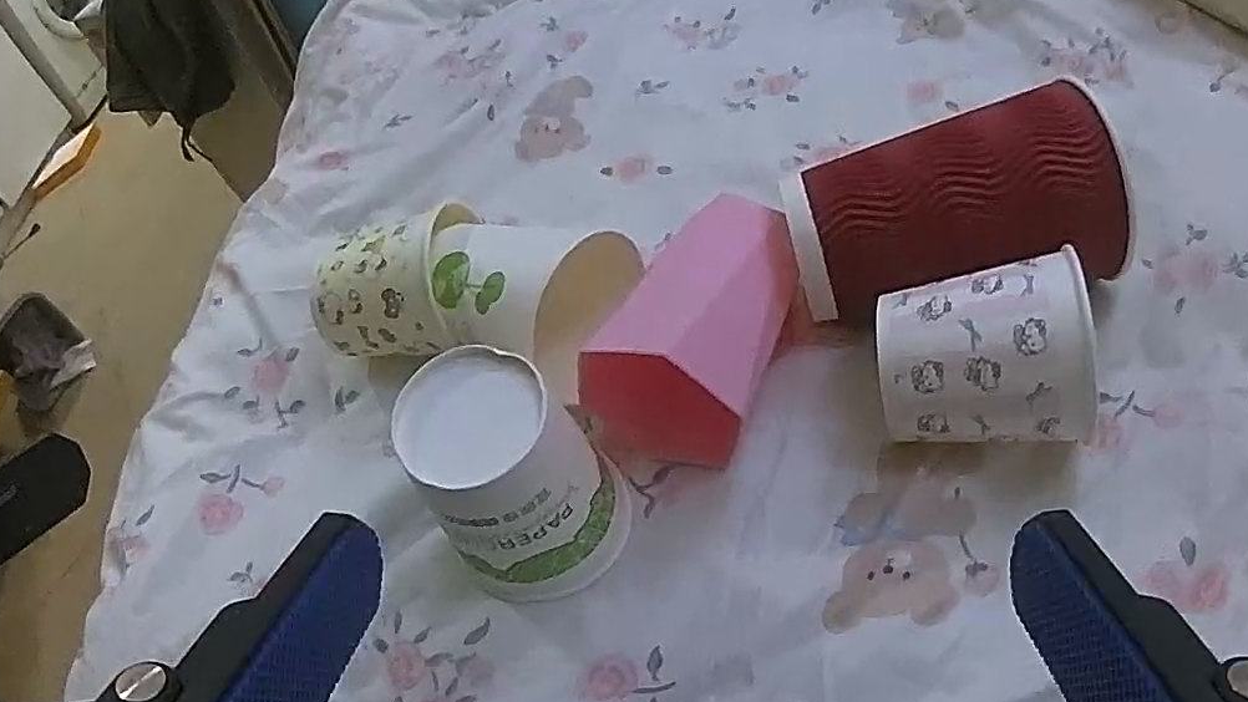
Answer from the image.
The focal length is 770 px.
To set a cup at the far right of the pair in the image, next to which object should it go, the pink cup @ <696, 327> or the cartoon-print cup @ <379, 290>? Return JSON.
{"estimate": "the pink cup"}

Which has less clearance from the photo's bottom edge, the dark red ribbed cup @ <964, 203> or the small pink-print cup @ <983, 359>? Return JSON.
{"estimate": "the small pink-print cup"}

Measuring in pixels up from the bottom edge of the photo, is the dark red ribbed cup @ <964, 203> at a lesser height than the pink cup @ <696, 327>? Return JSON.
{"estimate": "no"}

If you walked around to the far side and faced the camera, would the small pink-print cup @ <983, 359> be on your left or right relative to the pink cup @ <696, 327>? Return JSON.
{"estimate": "left"}

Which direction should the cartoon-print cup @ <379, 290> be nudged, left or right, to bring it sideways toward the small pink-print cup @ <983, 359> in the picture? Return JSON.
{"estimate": "right"}

